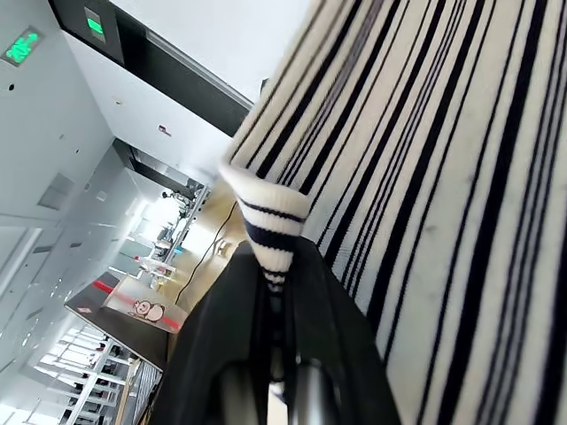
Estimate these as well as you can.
How far back from the lens is the spot at pixel <241, 282>?
0.062m
How far back from the lens is the spot at pixel <280, 202>?
0.061m
How far back from the lens is the spot at pixel <71, 302>?
0.506m
How far back from the lens is the spot at pixel <271, 305>?
0.066m
